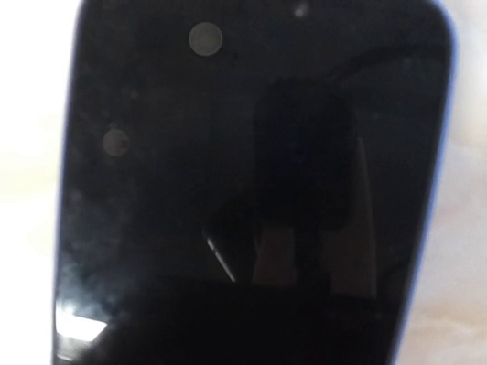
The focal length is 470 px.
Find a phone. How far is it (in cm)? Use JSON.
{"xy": [252, 148], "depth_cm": 8.3}
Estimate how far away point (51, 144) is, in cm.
10.2
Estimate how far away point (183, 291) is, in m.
0.091
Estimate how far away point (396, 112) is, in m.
0.078
